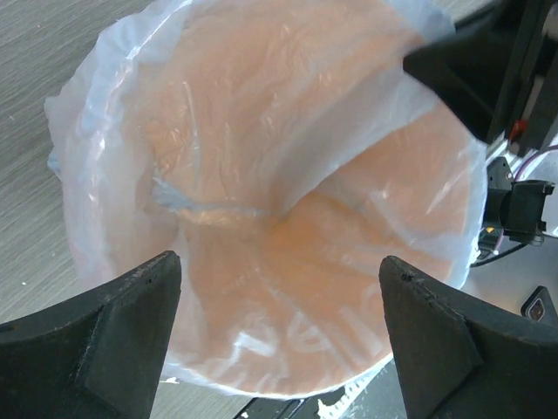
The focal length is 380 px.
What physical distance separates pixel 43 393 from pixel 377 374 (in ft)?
1.91

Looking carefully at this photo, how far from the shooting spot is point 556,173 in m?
0.71

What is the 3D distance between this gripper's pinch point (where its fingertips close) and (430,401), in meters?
0.07

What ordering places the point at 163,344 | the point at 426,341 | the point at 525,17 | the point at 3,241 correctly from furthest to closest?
the point at 3,241
the point at 525,17
the point at 163,344
the point at 426,341

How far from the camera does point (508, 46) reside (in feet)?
0.57

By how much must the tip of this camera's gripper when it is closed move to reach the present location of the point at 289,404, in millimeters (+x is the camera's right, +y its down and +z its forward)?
(14, 244, 355)

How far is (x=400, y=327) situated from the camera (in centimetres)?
12.0

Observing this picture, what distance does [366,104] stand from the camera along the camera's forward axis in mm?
279

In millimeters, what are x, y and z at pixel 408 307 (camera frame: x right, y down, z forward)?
(39, 29, 112)

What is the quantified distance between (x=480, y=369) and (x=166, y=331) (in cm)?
9.8

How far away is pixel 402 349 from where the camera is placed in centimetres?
11.7

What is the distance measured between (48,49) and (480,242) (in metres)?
0.64

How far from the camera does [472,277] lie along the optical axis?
0.64 metres

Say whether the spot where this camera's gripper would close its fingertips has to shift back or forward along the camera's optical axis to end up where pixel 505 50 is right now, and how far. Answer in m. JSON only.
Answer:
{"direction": "forward", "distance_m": 0.029}

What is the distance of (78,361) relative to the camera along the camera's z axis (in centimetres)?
7.6

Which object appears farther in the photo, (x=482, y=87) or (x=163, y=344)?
(x=482, y=87)

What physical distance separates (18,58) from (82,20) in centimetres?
6.8

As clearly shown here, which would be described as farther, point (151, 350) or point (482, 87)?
point (482, 87)

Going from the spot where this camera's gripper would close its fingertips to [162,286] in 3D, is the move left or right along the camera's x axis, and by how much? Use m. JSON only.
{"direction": "left", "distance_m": 0.039}

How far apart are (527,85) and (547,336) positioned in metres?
0.14

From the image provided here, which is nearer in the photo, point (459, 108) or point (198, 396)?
point (459, 108)

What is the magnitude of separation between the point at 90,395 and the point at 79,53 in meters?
0.37

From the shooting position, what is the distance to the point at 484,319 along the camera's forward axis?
0.256ft

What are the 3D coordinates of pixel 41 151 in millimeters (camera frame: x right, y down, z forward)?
(-225, -55, 357)

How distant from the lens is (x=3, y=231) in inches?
13.82

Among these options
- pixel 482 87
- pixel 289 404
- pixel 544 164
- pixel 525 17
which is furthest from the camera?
pixel 544 164

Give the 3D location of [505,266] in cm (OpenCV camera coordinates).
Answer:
(41.1, 10.4, 67.2)
